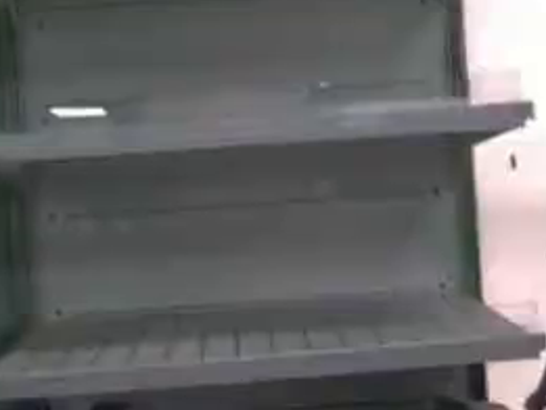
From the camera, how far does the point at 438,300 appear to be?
1354mm

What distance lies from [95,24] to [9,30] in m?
0.17

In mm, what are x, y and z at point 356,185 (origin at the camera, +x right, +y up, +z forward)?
(171, 39, 1429)

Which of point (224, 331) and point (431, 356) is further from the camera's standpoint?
point (224, 331)

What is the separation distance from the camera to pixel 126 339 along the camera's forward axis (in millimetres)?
1208

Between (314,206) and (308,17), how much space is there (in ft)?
1.28

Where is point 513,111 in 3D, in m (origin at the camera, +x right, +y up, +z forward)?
(0.368, 0.141, 1.074)

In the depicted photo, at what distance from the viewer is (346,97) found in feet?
4.77

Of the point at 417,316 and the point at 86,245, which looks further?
the point at 86,245

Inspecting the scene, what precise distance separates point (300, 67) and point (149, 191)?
402 mm

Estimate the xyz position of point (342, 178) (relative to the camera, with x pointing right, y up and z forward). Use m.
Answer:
(0.141, 0.052, 1.427)

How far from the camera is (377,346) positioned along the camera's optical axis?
3.529 feet

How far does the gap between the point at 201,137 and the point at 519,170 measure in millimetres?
767

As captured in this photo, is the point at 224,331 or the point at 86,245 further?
the point at 86,245

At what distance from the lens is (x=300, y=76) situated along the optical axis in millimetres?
1450

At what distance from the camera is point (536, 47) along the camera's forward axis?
1.61 meters

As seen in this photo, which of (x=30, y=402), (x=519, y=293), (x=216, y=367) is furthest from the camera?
(x=519, y=293)

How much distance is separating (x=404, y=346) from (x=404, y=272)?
0.38 metres

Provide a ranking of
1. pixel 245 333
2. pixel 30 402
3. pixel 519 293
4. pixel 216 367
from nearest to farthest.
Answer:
pixel 216 367 < pixel 245 333 < pixel 30 402 < pixel 519 293

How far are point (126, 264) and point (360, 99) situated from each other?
592 mm

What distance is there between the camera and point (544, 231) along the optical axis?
4.828 feet

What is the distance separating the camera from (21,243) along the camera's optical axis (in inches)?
54.01

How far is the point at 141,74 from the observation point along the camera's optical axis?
142.5 cm
